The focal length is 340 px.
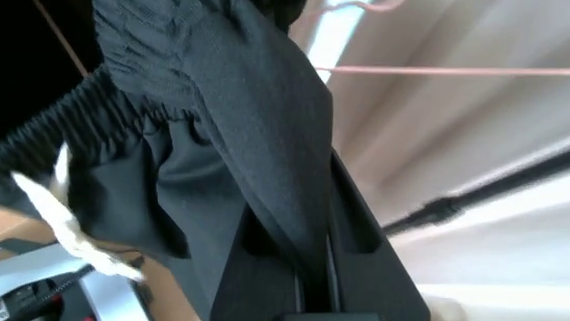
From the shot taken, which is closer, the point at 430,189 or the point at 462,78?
the point at 462,78

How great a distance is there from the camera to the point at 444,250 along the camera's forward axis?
2.759ft

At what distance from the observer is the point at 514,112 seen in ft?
1.685

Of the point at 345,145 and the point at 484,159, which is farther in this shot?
the point at 345,145

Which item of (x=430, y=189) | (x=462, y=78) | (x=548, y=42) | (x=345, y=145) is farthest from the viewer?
(x=345, y=145)

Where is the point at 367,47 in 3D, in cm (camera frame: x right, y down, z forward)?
(15.9, -22.3, 66.3)

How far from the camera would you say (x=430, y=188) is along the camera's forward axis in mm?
739

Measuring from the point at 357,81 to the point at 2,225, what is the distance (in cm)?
116.0

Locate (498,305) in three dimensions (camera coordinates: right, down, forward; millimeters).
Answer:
(501, 342, 792)

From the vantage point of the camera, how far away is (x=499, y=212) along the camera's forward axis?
25.86 inches

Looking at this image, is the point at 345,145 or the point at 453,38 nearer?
the point at 453,38

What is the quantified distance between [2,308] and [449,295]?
3.796 feet

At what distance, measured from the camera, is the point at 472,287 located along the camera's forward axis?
789mm

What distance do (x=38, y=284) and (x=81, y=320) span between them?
14.6cm

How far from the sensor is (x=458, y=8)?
20.70 inches

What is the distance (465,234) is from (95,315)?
2.971 ft

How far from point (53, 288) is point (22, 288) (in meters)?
0.074

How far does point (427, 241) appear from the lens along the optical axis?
35.64 inches

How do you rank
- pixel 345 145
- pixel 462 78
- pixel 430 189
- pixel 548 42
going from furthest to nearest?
pixel 345 145 > pixel 430 189 > pixel 462 78 > pixel 548 42

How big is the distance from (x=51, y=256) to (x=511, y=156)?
3.359 ft

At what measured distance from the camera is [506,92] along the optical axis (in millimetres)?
522

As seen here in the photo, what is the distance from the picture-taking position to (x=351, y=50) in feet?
2.262

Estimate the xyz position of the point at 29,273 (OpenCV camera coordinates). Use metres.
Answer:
(-0.633, 0.281, 0.783)
